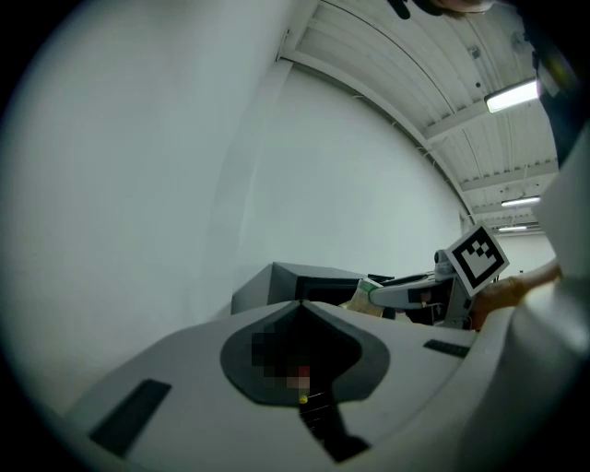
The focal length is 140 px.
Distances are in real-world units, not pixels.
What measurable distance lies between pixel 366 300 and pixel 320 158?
0.867 meters

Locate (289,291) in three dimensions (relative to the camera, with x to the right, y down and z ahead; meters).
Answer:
(-0.026, 0.172, 0.393)

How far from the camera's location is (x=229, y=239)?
1.834ft

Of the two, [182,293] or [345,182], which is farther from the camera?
[345,182]

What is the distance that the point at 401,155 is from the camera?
122.3 cm

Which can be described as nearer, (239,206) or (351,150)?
(239,206)

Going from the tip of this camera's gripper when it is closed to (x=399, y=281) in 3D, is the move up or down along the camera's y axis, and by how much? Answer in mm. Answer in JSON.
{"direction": "down", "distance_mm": 29}

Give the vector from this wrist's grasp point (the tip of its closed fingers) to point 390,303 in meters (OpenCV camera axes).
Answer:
(0.127, 0.049, 0.058)

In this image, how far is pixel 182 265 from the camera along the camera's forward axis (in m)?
0.390

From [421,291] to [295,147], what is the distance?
89.5 cm

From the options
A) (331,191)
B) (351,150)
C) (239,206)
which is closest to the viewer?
(239,206)

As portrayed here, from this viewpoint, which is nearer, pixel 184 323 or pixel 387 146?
pixel 184 323

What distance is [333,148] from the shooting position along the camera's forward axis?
2.863 feet

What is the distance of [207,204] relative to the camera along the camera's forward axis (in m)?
0.507

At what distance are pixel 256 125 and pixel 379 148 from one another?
110.1 cm

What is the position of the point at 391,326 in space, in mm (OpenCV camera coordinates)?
(50, 50, 58)

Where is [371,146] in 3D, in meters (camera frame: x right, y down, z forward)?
(0.651, -0.782, 1.034)

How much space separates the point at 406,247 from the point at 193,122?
1.605 m

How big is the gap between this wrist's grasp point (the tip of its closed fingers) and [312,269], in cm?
46.0

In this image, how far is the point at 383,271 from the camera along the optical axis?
0.954 m

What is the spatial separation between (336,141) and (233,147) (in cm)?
72.1

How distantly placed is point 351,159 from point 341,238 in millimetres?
599

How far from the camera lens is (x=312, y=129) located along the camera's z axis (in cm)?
82.7

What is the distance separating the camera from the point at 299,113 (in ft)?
2.636

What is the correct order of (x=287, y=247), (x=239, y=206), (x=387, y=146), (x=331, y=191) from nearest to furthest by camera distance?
(x=239, y=206) → (x=287, y=247) → (x=331, y=191) → (x=387, y=146)

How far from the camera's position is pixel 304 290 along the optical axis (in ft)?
1.173

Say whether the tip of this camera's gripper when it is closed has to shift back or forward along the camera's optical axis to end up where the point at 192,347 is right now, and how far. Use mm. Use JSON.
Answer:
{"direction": "back", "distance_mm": 67}
